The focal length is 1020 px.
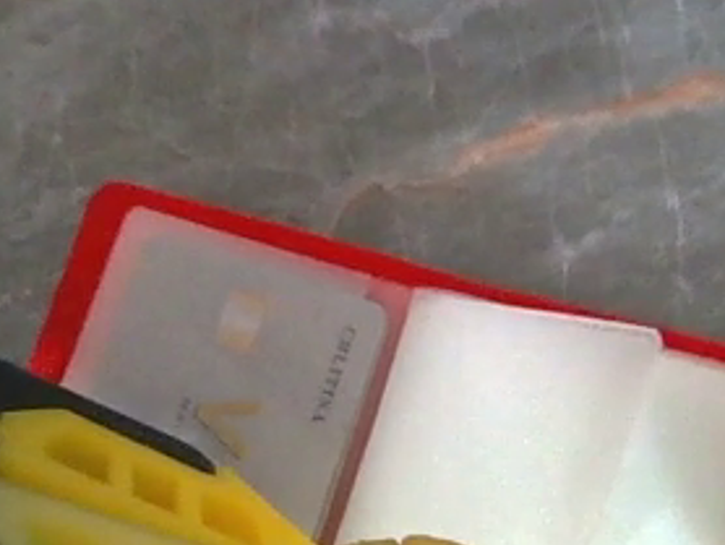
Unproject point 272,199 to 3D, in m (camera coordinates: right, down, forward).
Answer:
(-0.019, -0.015, 0.215)

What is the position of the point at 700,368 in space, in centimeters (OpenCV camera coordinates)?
(5.2, 1.5, 15.5)

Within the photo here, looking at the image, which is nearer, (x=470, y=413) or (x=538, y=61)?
(x=470, y=413)

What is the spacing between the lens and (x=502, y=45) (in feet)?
0.651

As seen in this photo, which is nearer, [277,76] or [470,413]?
[470,413]

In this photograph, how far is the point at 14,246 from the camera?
24.6 cm

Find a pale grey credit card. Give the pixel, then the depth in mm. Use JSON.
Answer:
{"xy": [246, 368], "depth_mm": 192}

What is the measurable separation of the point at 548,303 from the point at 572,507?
0.037 m

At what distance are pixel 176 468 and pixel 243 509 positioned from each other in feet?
0.038

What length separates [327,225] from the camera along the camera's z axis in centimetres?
20.7

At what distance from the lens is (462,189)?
195mm

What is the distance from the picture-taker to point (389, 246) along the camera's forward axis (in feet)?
0.653

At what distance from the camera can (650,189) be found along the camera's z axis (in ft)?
0.584

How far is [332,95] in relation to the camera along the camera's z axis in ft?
0.702

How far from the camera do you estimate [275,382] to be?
189 millimetres

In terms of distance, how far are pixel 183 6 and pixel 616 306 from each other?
5.04 inches

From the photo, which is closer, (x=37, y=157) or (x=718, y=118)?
(x=718, y=118)

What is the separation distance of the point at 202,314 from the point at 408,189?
4.7cm
